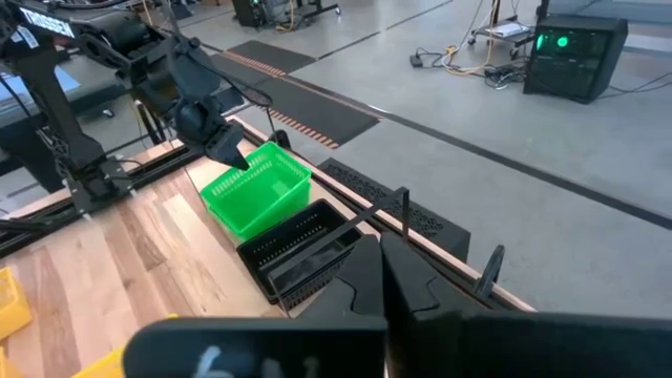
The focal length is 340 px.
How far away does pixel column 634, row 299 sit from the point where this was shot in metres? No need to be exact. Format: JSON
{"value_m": 1.3}
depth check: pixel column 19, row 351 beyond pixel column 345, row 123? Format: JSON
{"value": false}
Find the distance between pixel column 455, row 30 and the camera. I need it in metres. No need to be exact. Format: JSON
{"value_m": 4.0}
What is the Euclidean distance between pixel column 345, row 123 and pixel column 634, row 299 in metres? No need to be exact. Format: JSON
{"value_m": 2.0}
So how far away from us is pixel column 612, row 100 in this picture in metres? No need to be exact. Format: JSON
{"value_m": 2.4}
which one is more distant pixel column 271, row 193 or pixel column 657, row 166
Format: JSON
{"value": "pixel column 657, row 166"}
